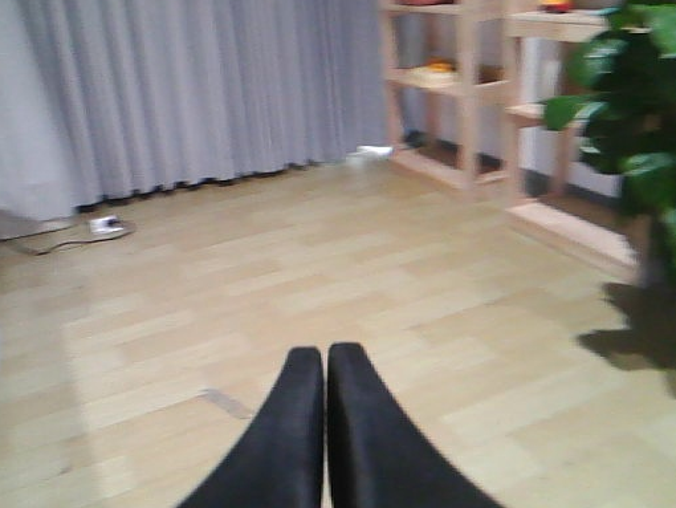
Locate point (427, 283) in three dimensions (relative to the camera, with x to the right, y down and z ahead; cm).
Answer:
(29.3, 9.5, 216.7)

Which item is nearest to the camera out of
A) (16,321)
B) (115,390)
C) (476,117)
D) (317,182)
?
(115,390)

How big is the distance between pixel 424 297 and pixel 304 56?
1616mm

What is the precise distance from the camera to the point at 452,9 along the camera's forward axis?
2624 mm

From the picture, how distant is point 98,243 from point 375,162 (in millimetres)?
1472

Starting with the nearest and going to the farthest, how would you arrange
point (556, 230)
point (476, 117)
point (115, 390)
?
point (115, 390), point (556, 230), point (476, 117)

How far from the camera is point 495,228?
8.353 ft

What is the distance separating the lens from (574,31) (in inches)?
82.35

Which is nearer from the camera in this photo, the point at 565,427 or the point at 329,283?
the point at 565,427

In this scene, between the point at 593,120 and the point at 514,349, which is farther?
the point at 514,349

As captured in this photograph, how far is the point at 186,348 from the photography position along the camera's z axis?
6.193 ft

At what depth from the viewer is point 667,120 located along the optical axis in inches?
61.09

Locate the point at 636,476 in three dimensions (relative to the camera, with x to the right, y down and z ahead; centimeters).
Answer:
(59.6, 44.4, 136.5)

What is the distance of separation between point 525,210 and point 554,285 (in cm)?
51.0

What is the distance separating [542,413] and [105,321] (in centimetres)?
130.2

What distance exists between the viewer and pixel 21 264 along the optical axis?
2479mm

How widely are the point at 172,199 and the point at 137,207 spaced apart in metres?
0.169

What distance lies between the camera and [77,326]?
203.5cm

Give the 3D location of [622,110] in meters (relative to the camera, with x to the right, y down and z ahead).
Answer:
(0.646, -0.327, 1.516)

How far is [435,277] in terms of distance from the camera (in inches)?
86.79

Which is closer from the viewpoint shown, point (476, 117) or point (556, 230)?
point (556, 230)

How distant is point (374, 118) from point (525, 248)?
139.4cm

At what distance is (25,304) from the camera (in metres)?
2.185
